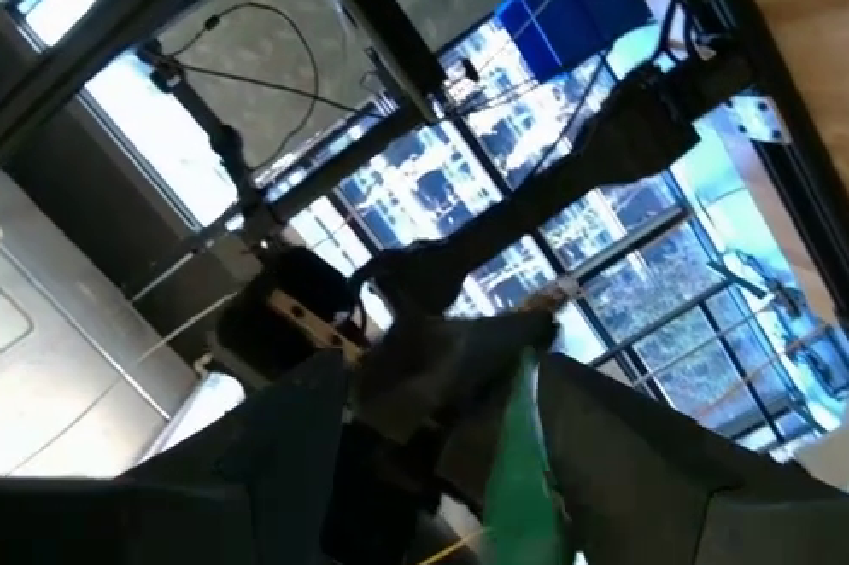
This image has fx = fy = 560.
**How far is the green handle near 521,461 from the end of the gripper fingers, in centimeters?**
2.3

